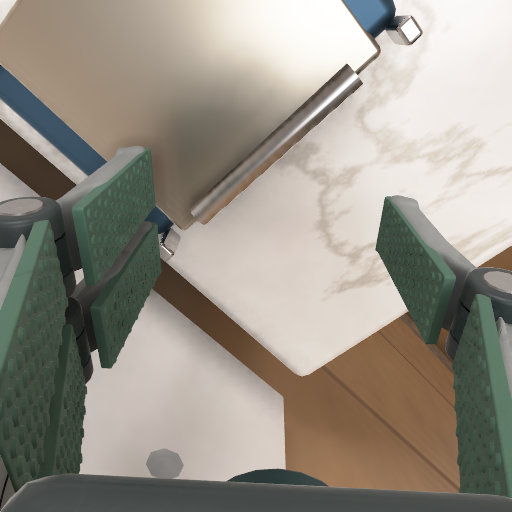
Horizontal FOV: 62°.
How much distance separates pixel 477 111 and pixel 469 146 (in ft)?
0.07

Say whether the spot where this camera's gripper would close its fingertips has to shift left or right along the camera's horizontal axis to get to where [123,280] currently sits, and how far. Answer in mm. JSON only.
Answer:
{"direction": "left", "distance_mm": 52}

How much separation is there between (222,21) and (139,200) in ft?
0.28

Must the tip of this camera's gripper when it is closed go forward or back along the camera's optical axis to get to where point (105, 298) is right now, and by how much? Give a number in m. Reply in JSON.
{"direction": "back", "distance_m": 0.035}

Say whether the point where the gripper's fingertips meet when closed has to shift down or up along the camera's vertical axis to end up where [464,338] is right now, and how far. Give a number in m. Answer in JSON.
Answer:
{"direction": "down", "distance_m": 0.031}

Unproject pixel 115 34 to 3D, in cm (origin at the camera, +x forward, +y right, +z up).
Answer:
(18.4, -6.1, 9.6)

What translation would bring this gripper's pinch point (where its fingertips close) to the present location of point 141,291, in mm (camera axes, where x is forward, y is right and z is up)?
(2, -52, -23)

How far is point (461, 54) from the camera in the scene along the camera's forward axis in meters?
0.23

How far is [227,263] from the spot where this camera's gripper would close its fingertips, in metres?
0.12

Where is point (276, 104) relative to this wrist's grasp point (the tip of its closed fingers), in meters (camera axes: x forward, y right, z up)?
(0.020, 0.005, 0.062)

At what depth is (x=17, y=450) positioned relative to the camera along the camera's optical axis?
0.07 metres

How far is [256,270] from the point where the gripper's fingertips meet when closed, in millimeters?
125

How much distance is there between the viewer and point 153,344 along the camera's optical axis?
27.4 cm

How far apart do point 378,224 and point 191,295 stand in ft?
0.70

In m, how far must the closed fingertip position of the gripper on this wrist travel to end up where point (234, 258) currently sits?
0.12

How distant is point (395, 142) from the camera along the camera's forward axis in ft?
0.83

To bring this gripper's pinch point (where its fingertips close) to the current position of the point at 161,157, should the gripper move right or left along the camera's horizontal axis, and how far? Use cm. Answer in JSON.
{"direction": "left", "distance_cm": 5.1}

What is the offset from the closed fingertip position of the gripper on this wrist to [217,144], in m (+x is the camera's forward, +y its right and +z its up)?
(0.030, -0.023, 0.046)

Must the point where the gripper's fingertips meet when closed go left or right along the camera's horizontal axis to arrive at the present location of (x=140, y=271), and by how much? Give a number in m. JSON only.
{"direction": "left", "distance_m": 0.052}

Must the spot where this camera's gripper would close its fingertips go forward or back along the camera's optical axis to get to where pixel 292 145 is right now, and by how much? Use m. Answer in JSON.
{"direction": "forward", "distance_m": 0.023}
